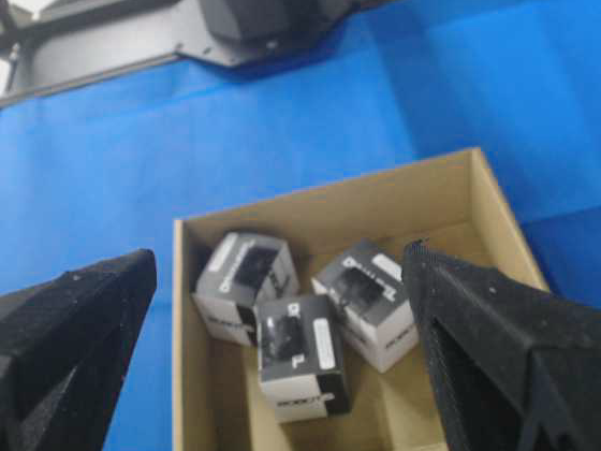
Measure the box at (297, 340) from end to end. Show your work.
True size ≈ 7.6 cm
Edges: (291, 296), (308, 418)
Size in pixels = √((308 − 291)² + (418 − 296)²) = 123 px
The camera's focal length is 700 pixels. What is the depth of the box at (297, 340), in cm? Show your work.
Depth = focal length × true size / size in pixels = 700 × 7.6 / 123 = 43.3 cm
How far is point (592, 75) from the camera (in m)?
0.579
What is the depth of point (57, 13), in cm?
85.2
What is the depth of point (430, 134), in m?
0.587
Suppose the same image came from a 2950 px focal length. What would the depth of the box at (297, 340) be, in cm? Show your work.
Depth = focal length × true size / size in pixels = 2950 × 7.6 / 123 = 182.3 cm
